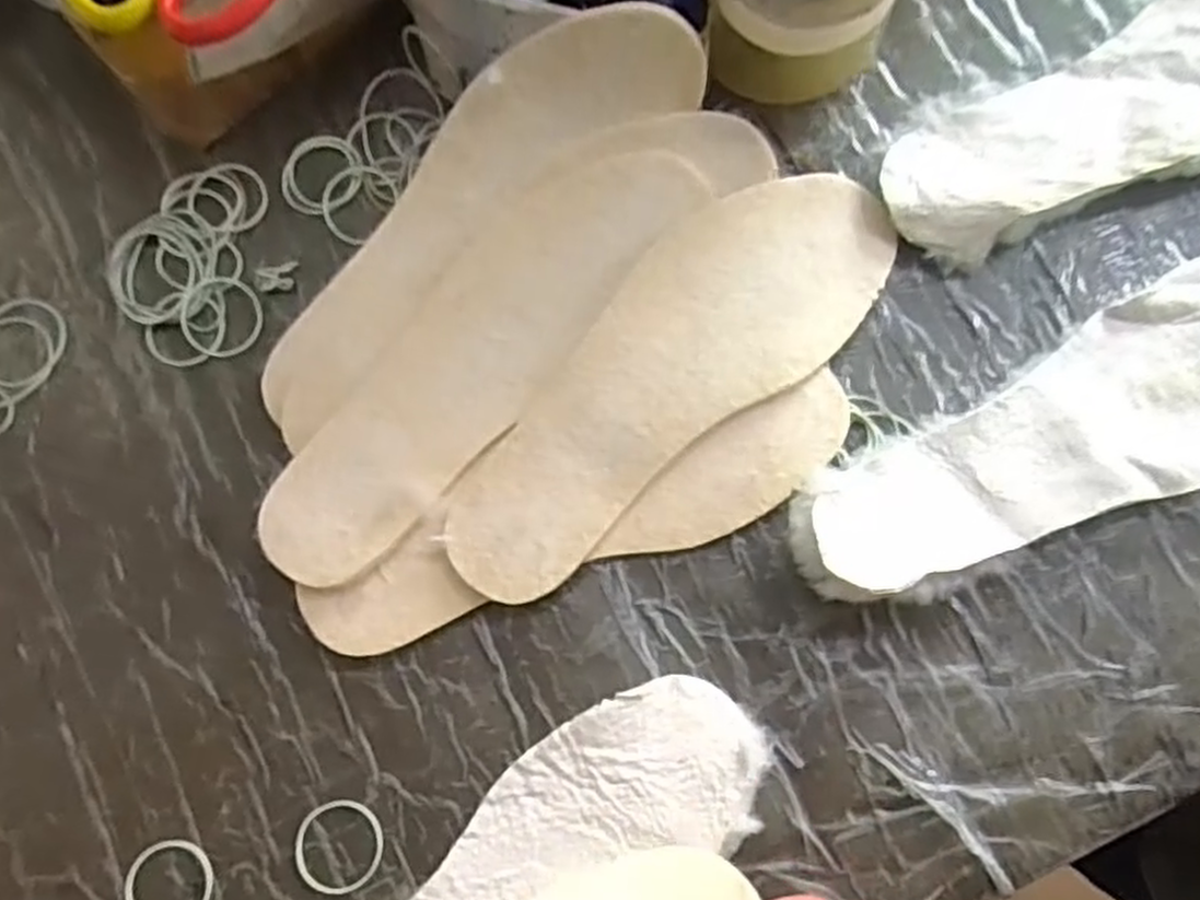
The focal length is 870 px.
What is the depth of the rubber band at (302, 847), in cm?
40.9
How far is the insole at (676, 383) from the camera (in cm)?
42.1
